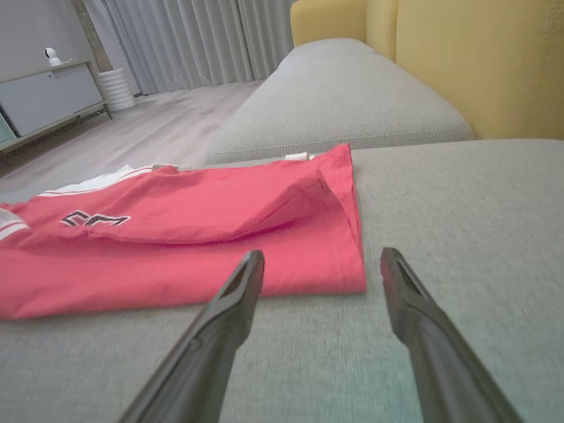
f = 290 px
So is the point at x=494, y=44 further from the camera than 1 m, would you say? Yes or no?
No
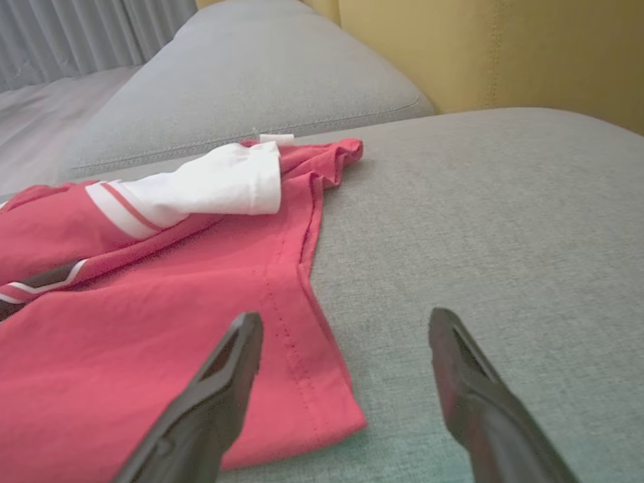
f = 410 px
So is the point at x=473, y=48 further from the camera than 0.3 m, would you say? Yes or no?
Yes
